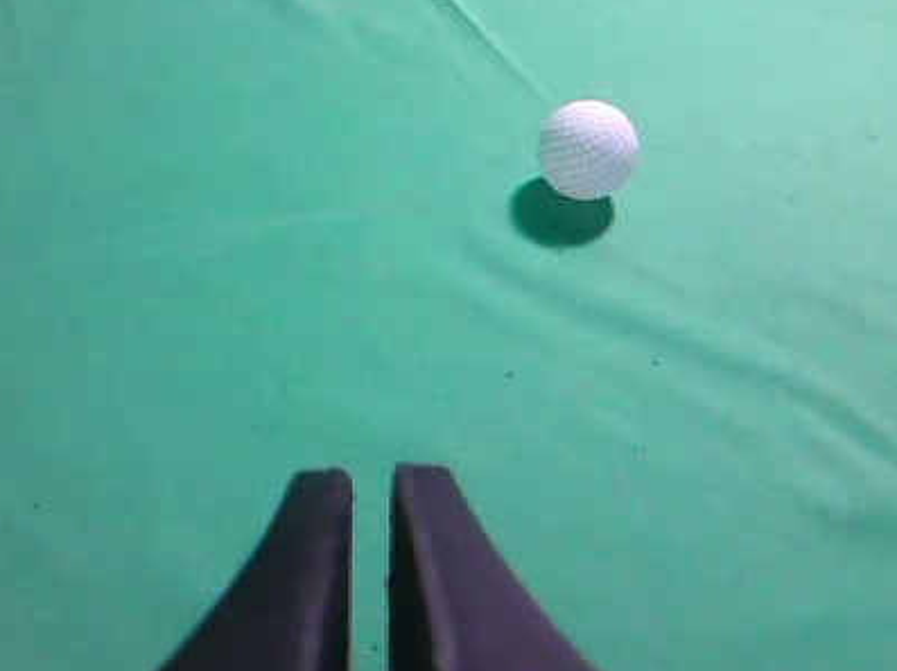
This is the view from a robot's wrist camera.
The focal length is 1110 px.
To hold on to the ball with a single half-width crop, which side should I cut away, right or left?
Answer: left
Which way must the camera pan, left or right, for the ball to leave the frame without ever passing the middle?
Answer: left
